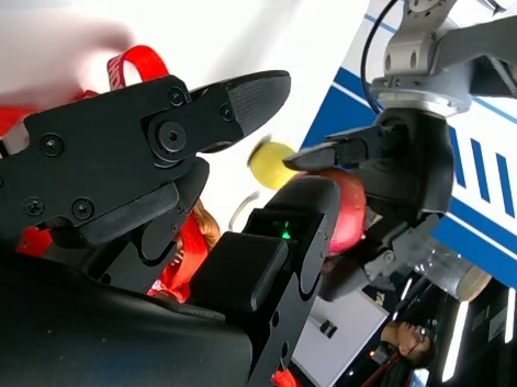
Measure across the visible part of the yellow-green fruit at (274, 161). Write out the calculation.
Physical size ≈ 5.7 cm
Opposite edges: (257, 180), (289, 147)
Apparent size = √((289 − 257)² + (180 − 147)²) = 46 px
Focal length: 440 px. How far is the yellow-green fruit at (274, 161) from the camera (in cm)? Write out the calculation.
Distance = focal length × physical size / apparent size = 440 × 5.7 / 46 = 54.5 cm
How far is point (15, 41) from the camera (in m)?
0.18
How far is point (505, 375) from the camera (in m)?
3.77
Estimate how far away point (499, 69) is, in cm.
27.3
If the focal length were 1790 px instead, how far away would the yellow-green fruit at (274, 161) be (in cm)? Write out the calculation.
Distance = focal length × physical size / apparent size = 1790 × 5.7 / 46 = 221.8 cm
